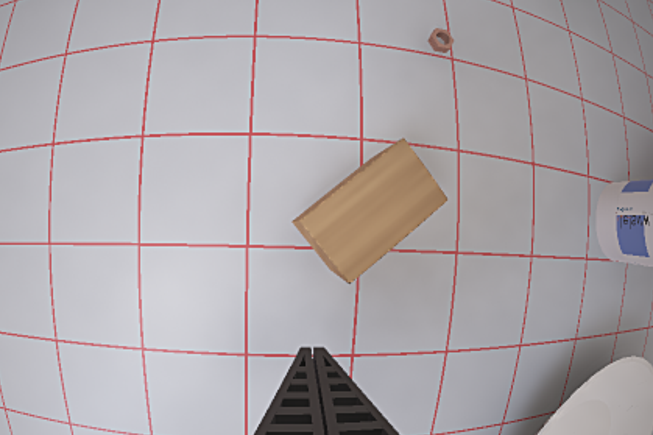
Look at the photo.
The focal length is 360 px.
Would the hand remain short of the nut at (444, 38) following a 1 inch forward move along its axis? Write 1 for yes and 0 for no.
1
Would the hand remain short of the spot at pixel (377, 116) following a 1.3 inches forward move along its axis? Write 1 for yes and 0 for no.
1
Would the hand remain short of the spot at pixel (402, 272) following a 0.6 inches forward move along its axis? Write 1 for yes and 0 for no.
1
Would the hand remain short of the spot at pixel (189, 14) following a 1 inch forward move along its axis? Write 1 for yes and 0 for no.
1
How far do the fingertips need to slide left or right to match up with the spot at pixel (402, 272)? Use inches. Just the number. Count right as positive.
1.5
